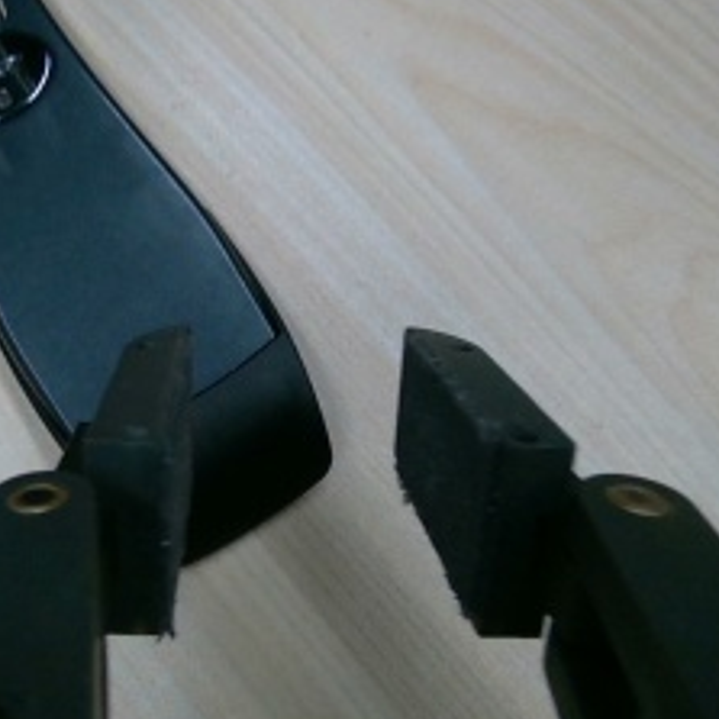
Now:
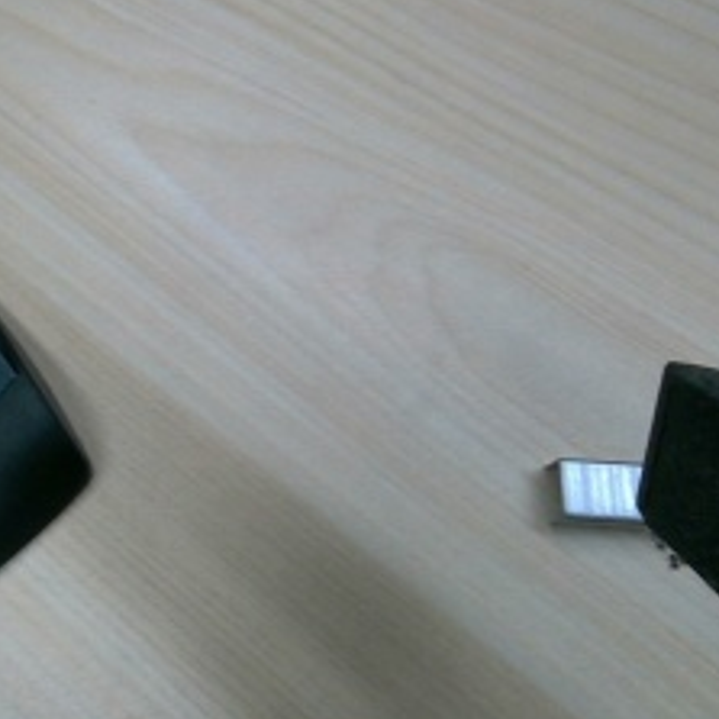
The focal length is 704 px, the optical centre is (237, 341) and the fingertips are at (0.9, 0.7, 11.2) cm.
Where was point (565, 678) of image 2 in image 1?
out of view
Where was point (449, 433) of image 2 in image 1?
out of view
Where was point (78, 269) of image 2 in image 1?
[335, 224]
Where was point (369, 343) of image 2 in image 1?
[665, 386]
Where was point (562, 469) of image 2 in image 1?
out of view
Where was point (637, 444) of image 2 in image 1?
out of view
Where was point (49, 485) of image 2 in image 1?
[283, 469]
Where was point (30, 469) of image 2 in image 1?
[272, 448]
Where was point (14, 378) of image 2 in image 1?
[273, 339]
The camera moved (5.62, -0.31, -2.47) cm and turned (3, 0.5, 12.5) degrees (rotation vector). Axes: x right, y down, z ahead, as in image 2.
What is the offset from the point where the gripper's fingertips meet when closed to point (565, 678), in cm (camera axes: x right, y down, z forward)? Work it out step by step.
Match in image 1: out of view, so can't triangulate
Depth ≈ 14.2 cm
Right of the camera = (x - centre x) × depth / focal length = (565 - 237) × 14.2 / 704 = 6.6 cm
Down from the camera = (y - centre y) × depth / focal length = (678 - 341) × 14.2 / 704 = 6.8 cm
Offset = (right, down, depth) - fingertips = (6.6, 6.8, 14.2) - (0.9, 0.7, 11.2) = (5.7, 6.1, 3.0) cm
Between the fingers? no
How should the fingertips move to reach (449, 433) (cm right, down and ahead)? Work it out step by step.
Match in image 1: out of view, so can't triangulate
Depth ≈ 16.1 cm
Right of the camera = (x - centre x) × depth / focal length = (449 - 237) × 16.1 / 704 = 4.8 cm
Down from the camera = (y - centre y) × depth / focal length = (433 - 341) × 16.1 / 704 = 2.1 cm
Offset = (right, down, depth) - fingertips = (4.8, 2.1, 16.1) - (0.9, 0.7, 11.2) = (3.9, 1.4, 4.9) cm
Between the fingers? no
